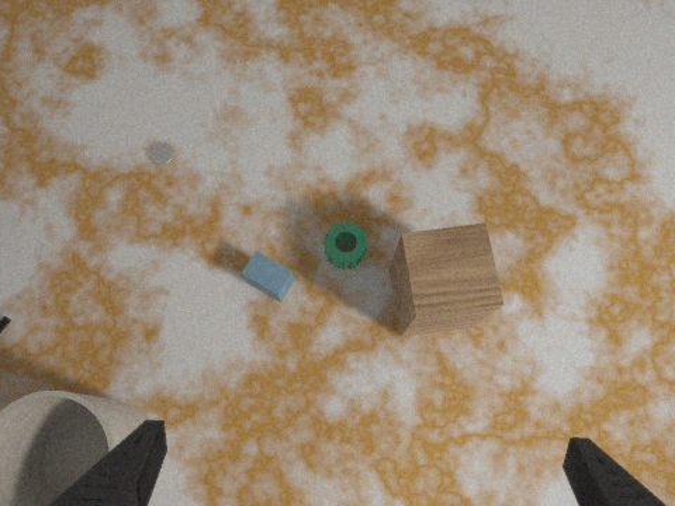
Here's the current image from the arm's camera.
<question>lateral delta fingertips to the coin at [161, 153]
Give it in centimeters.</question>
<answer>Left by 14.2 centimeters.</answer>
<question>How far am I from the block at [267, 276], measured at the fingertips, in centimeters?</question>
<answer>26.2 centimeters.</answer>
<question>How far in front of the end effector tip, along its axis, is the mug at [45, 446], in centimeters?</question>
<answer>18.1 centimeters.</answer>
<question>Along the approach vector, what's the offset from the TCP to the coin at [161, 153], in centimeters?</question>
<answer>32.7 centimeters.</answer>
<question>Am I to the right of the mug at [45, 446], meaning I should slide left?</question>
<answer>Yes.</answer>
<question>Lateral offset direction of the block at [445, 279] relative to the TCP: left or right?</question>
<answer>Right.</answer>
